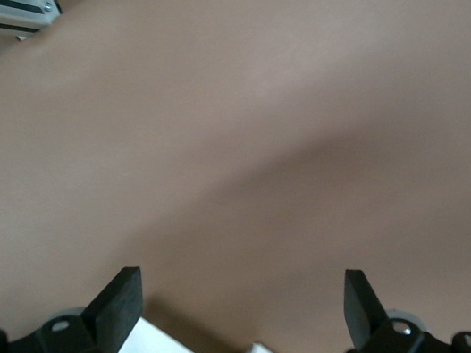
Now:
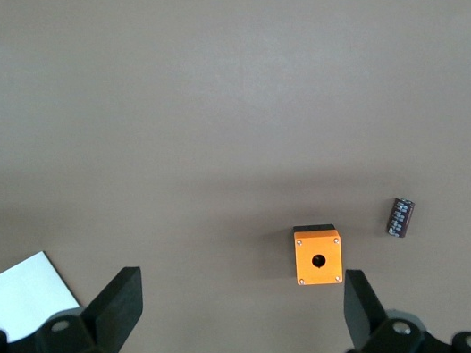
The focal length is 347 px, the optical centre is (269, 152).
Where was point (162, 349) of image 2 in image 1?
out of view
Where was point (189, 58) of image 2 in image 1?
[344, 69]
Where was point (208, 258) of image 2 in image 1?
[450, 293]
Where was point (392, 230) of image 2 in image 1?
out of view
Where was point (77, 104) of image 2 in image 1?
[231, 176]
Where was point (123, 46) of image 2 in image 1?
[259, 89]
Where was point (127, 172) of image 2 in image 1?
[317, 230]
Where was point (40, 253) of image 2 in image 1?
[256, 346]
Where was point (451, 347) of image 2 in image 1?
on the gripper
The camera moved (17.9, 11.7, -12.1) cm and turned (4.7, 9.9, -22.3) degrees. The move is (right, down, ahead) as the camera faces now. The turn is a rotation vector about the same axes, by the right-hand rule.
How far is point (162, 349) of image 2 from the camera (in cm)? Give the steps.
Same point in image 1: out of view, so can't triangulate
Estimated depth ≈ 64.1 cm
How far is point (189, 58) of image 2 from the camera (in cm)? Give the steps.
Same point in image 1: (344, 69)
Lens distortion: small
Without the rotation = (344, 69) rotated by (-4.7, -9.9, 22.3) degrees = (303, 122)
Parallax in x = 303 - 189 = 114 px
Pixels from centre = 303 - 269 = 34 px
Depth = (focal length * move right - pixels from centre * move ahead) / parallax = (347 * 17.9 - 34 * (-12.1)) / 114 = (6211.3 - (-411.4)) / 114 = 6622.7 / 114 = 58.1 cm
